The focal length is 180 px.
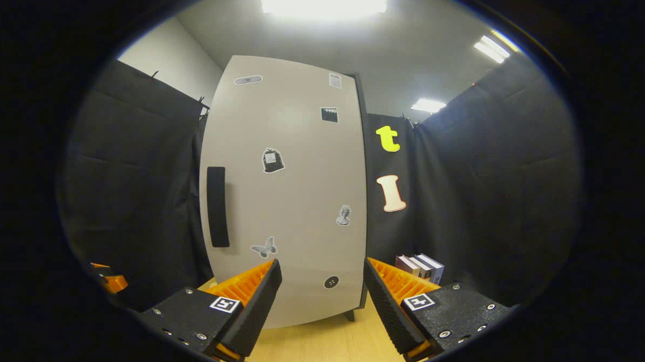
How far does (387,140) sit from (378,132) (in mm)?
101

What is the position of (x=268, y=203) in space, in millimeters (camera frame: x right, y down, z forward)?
(-98, 47, 296)

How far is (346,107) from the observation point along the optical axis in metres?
0.376

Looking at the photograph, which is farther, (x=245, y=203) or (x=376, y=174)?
(x=376, y=174)

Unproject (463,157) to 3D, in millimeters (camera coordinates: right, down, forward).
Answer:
(826, -164, 741)

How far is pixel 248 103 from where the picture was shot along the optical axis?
0.285 metres

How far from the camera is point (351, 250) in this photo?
0.360 metres

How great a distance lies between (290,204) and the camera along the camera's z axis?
314mm

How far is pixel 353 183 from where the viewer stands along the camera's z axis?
370mm

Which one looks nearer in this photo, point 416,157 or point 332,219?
point 332,219

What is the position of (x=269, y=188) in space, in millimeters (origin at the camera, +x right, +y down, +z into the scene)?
(-96, 15, 299)

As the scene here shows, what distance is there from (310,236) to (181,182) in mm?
888

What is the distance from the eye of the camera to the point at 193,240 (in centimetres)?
69.3

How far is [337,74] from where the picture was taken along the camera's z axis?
376mm

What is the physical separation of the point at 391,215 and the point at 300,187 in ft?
2.938

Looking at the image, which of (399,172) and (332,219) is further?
(399,172)

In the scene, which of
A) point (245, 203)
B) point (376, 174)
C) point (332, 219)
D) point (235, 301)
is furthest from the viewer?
point (376, 174)

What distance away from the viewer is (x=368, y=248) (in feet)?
1.228

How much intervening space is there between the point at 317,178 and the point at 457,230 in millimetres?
948

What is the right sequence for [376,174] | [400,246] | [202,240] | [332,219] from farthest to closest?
[376,174]
[400,246]
[202,240]
[332,219]

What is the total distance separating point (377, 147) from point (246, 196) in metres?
1.121

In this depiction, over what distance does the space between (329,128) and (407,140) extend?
3.803ft

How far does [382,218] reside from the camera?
1.025 meters
